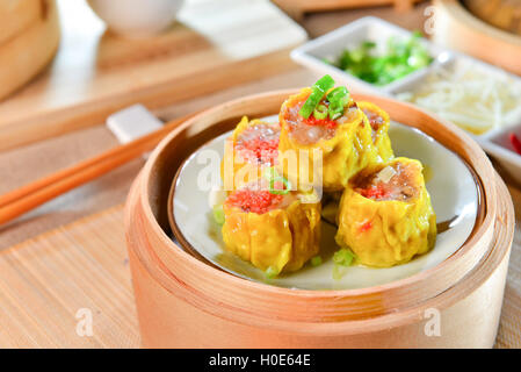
depth reading for the bamboo steamer basket at (313, 314) (centimetres)	39.9
the yellow shumai dumpling at (386, 214) depth from viewpoint (centimetres)	41.7
straight-line distance the chopped green onion garnish at (316, 95) to the point at (215, 320) (centimetres)	10.3
farther from viewpoint the point at (411, 212) vs the white ceramic plate	white ceramic plate
the chopped green onion garnish at (316, 95) depth from viewpoint (centimetres)	42.0
distance camera to the point at (412, 134) (centimetres)	48.2
Euclidean the yellow shumai dumpling at (386, 214)–the white ceramic plate at (407, 144) (centimetres)	7.3
camera range to the point at (183, 187) (centimetres)	46.2
